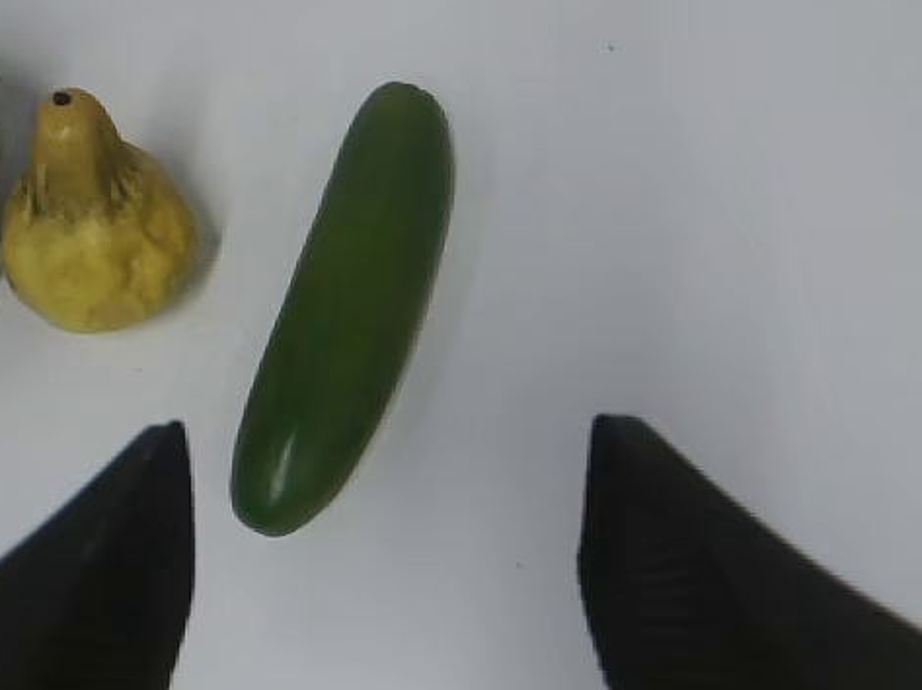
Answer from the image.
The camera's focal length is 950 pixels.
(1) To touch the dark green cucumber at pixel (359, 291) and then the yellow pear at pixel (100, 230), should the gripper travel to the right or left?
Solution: Left.
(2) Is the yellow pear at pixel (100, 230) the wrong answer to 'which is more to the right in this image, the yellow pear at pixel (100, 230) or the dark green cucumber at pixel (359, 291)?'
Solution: Yes.
